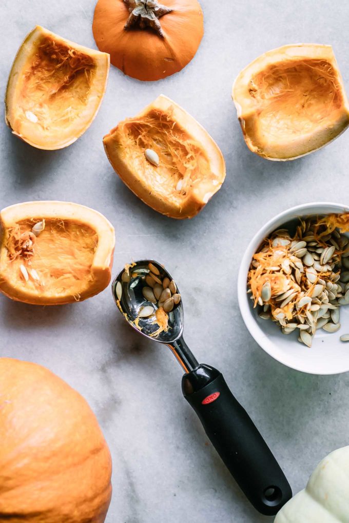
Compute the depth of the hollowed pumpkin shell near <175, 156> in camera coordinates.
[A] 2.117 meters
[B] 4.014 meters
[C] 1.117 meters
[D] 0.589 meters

D

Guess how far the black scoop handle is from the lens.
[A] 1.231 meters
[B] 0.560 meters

B

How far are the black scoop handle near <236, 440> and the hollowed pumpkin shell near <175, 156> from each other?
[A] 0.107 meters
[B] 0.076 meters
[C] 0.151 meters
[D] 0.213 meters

D

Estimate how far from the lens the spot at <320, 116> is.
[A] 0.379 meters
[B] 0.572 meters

B

